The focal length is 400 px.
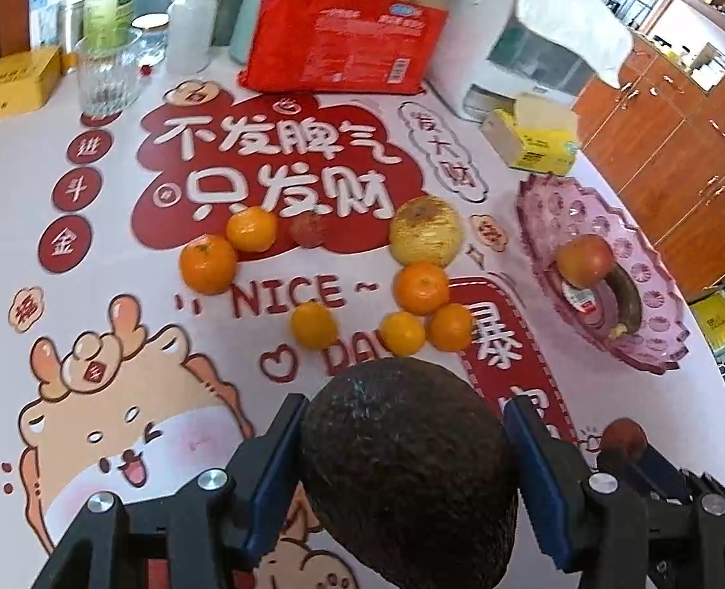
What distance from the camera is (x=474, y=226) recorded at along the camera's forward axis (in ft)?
1.452

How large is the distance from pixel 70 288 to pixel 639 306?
0.581 m

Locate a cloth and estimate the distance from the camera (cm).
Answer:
[571,7], 42.1 cm

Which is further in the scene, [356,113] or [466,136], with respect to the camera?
[466,136]

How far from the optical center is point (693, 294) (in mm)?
1393

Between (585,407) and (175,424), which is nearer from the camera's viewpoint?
(175,424)

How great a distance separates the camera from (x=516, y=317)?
15.03 inches

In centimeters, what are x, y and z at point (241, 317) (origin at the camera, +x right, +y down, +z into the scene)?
(-9.1, 1.7, 29.4)

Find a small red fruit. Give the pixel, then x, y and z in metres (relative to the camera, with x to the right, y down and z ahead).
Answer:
(309,230), at (-0.045, -0.054, 0.333)

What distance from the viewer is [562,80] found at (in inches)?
21.92

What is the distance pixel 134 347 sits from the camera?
9.96 inches

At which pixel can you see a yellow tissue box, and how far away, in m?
(536,137), 0.532 m

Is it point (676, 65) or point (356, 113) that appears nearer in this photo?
point (356, 113)

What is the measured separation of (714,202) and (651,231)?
392 millimetres

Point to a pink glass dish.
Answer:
(543, 199)

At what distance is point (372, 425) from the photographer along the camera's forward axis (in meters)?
0.084

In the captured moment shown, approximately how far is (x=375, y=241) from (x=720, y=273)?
1826mm

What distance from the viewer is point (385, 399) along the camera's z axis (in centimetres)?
8.8

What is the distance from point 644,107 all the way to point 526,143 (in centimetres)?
171.1

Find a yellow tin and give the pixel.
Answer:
[0, 88]

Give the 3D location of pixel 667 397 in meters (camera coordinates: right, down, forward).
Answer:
(0.387, 0.132, 0.393)

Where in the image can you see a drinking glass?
(108, 75)

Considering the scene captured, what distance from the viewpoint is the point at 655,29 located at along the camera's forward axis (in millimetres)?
1492
